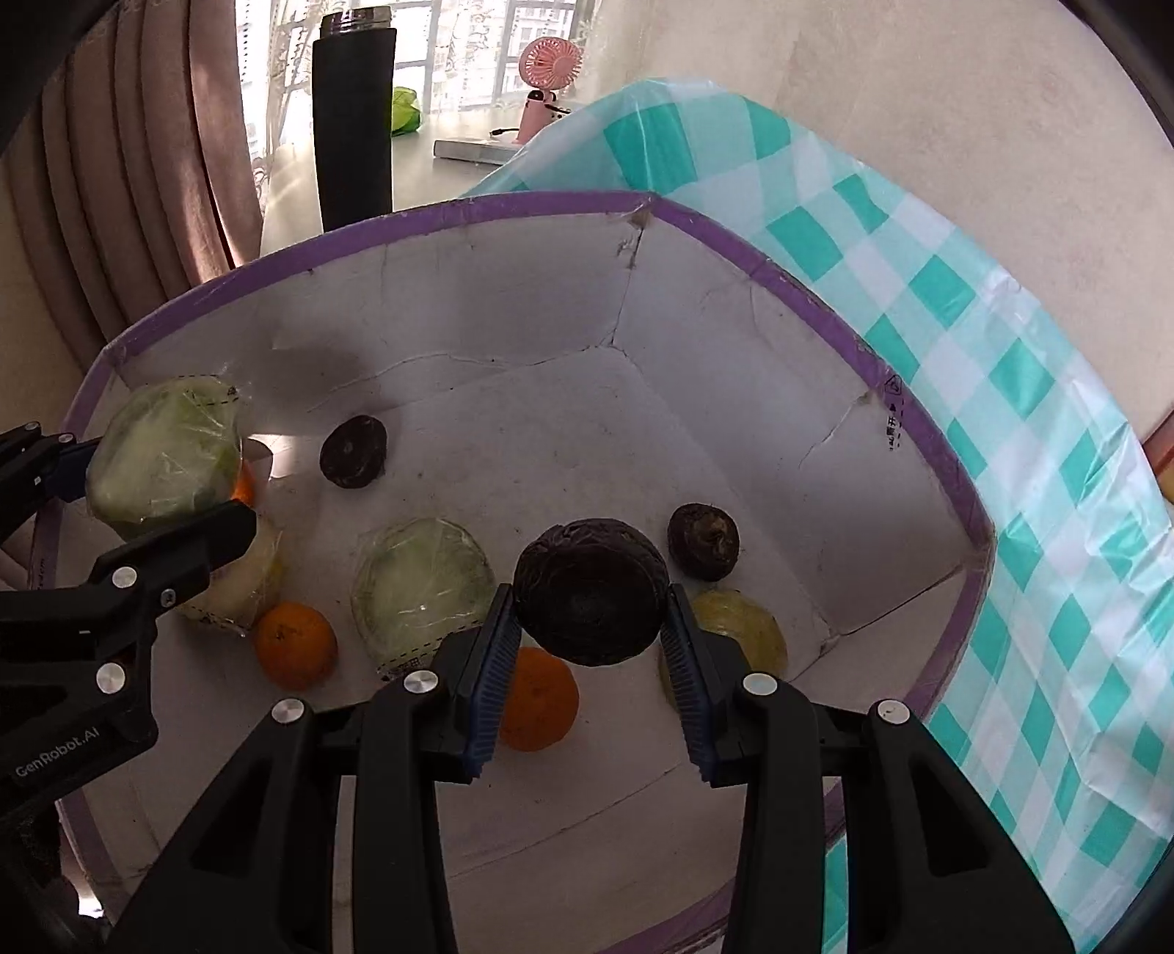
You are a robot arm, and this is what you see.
- If someone wrongly assumed the yellow-green fruit at pixel (723, 610) and the dark round fruit at pixel (593, 581) were equally far from the camera, would they overestimate or underestimate how big the yellow-green fruit at pixel (723, 610) is compared with the dark round fruit at pixel (593, 581)?
Options: underestimate | overestimate
- underestimate
- If two balls were rolled at equal speed straight from the camera, one to the dark round fruit at pixel (593, 581) and one to the yellow-green fruit at pixel (723, 610), which object would be hit later, the yellow-green fruit at pixel (723, 610) or the dark round fruit at pixel (593, 581)?
Options: the yellow-green fruit | the dark round fruit
- the yellow-green fruit
